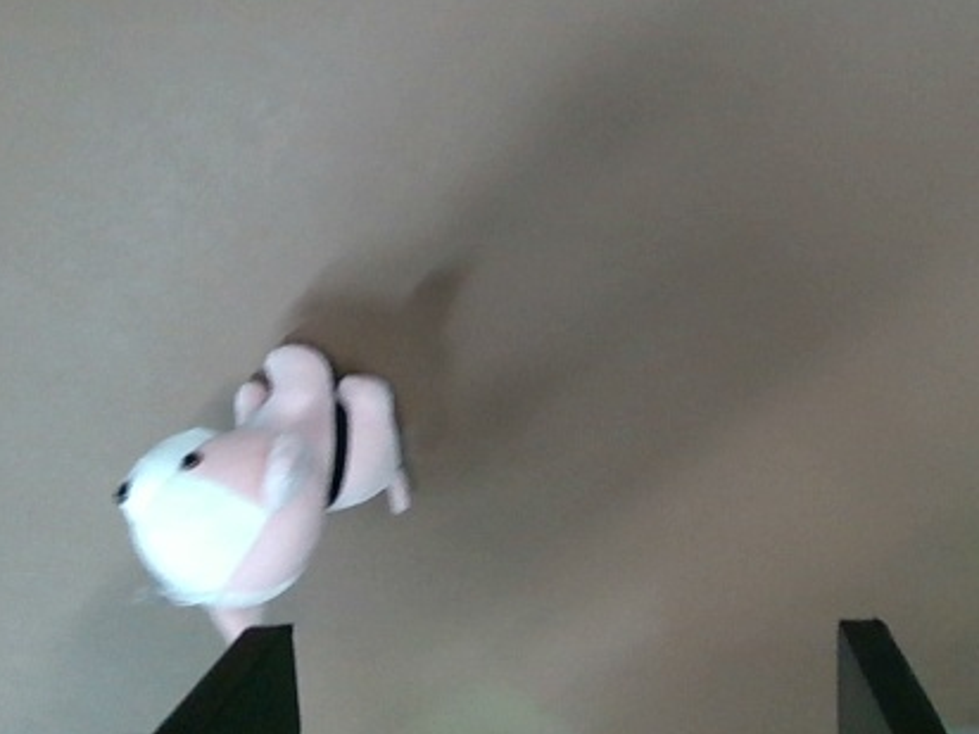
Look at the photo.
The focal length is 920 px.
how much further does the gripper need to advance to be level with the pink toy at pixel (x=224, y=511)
35.5 cm.

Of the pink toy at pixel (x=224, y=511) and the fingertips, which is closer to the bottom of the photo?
The fingertips.

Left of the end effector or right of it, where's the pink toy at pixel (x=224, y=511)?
Left.

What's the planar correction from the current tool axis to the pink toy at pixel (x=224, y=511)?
Left by 21.8 cm, then down by 10.3 cm.

